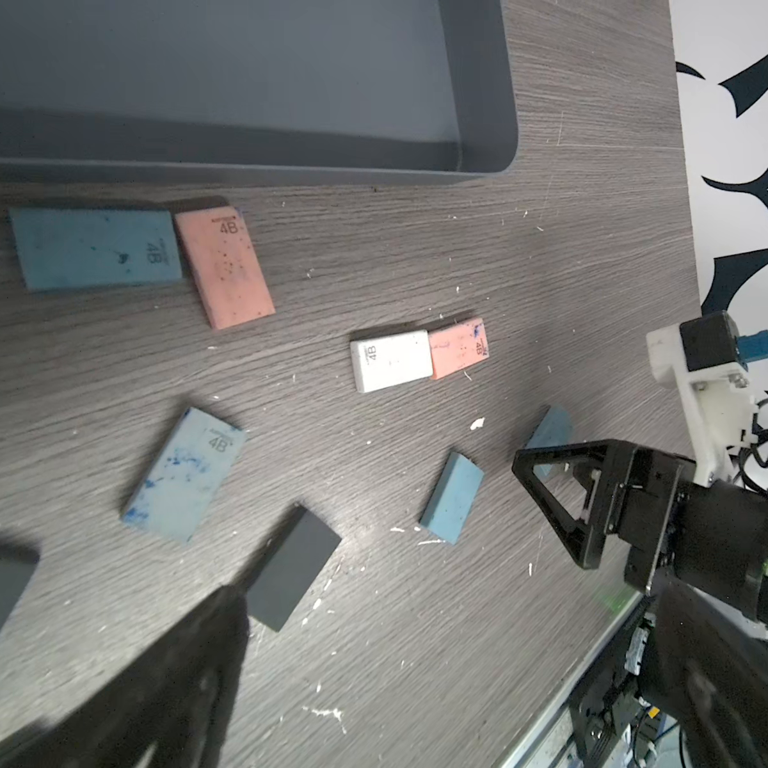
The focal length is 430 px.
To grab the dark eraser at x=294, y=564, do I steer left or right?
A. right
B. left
B. left

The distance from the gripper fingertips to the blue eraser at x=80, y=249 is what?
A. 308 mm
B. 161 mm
B. 161 mm

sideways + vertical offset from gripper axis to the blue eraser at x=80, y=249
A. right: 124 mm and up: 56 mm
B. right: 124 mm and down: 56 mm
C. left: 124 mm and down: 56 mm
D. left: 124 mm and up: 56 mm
D. left: 124 mm and up: 56 mm

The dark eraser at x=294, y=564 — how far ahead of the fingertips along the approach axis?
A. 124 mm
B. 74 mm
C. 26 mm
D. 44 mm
B. 74 mm

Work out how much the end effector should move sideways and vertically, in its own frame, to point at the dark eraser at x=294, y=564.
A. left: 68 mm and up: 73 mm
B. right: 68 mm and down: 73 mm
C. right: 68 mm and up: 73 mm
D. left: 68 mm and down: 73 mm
D. left: 68 mm and down: 73 mm

